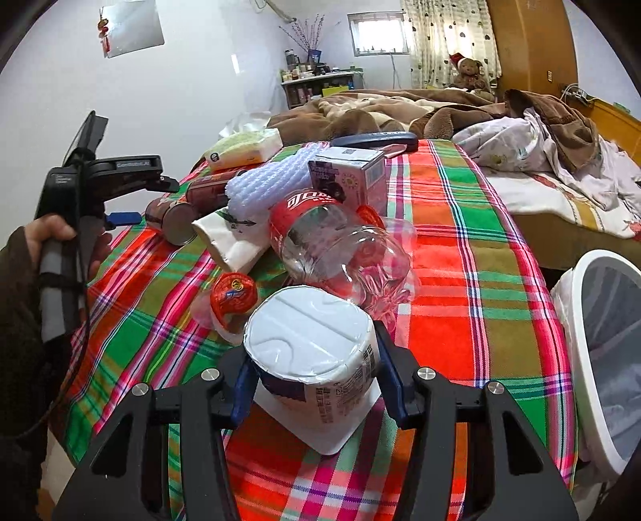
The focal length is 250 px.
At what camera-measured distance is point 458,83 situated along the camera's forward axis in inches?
61.90

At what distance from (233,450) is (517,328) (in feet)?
0.611

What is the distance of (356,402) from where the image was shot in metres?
0.100

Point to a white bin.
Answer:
[601,344]

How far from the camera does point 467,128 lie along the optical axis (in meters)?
0.468

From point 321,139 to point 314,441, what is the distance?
0.582 meters

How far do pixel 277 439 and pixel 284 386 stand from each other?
52 mm

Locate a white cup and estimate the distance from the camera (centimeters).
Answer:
(317,352), 8.5 centimeters

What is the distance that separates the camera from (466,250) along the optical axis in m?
0.175

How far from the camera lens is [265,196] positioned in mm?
170

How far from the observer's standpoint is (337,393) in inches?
3.29

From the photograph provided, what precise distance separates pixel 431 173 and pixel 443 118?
332mm

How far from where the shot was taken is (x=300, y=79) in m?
1.841

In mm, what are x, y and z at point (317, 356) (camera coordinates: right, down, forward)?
(1, 32, 84)

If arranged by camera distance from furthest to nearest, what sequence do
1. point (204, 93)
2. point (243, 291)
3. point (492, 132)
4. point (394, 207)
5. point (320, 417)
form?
point (204, 93) > point (492, 132) > point (394, 207) > point (243, 291) > point (320, 417)

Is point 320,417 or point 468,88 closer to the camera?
point 320,417

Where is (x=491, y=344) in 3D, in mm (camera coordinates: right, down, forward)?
(108, 48, 116)

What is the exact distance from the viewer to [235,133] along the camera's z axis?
1.400 feet

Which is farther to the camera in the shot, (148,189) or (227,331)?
(148,189)
